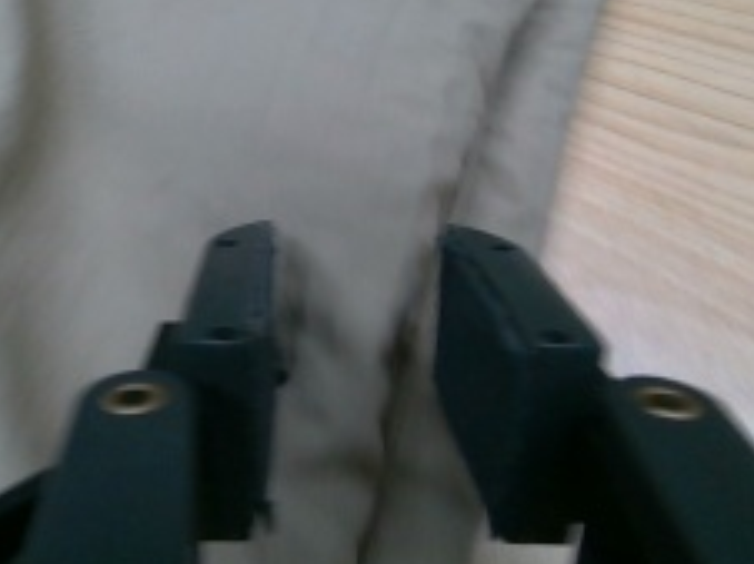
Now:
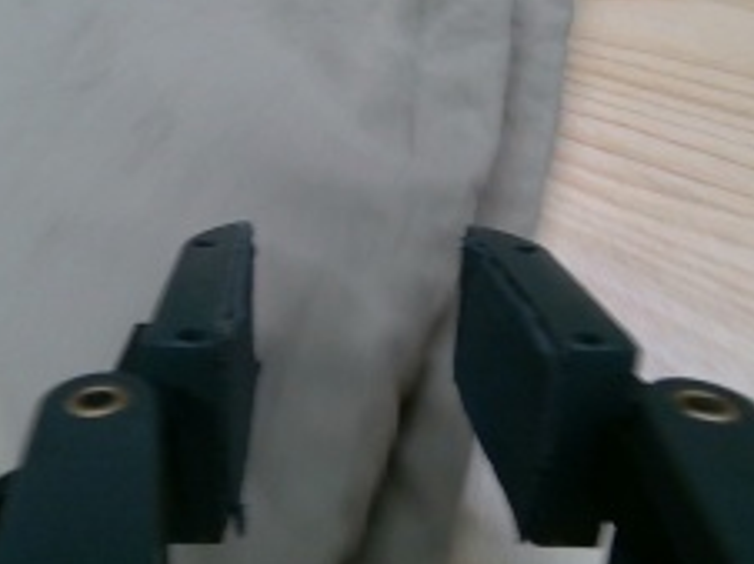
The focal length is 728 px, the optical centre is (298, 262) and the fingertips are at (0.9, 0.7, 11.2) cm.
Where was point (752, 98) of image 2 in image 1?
out of view
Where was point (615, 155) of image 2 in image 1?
[653, 100]
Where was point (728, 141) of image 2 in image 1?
out of view
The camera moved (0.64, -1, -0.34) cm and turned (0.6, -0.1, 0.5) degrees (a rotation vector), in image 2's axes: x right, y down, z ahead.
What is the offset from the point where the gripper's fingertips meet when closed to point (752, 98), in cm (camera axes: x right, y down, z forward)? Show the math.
Match in image 1: out of view, so can't triangulate
Depth by eye ≈ 15.5 cm
Right of the camera = (x − centre x) × depth ÷ focal length = (752 − 298) × 15.5 ÷ 728 = 9.7 cm
Down from the camera = (y − centre y) × depth ÷ focal length = (98 − 262) × 15.5 ÷ 728 = -3.5 cm
Offset = (right, down, depth) − fingertips = (9.7, -3.5, 15.5) − (0.9, 0.7, 11.2) = (8.8, -4.2, 4.3) cm
Between the fingers? no
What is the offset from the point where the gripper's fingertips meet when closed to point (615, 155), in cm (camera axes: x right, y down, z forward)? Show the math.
Match in image 1: (653, 100)
Lens distortion: small
With the camera's turn undone = (653, 100) rotated by (-0.6, 0.1, -0.5) degrees = (652, 105)
Disparity in y = 105 − 155 = -50 px
Pixels from centre = 105 − 262 = -157 px
Depth = (focal length × move down − pixels from centre × move ahead) ÷ disparity = (728 × (-1) − (-157) × (-0.34)) ÷ (-50) = (-728 − 53.38) ÷ (-50) = -781.38 ÷ (-50) = 15.6 cm
Right of the camera = (x − centre x) × depth ÷ focal length = (615 − 298) × 15.6 ÷ 728 = 6.8 cm
Down from the camera = (y − centre y) × depth ÷ focal length = (155 − 262) × 15.6 ÷ 728 = -2.3 cm
Offset = (right, down, depth) − fingertips = (6.8, -2.3, 15.6) − (0.9, 0.7, 11.2) = (5.9, -3.0, 4.4) cm
Between the fingers? no
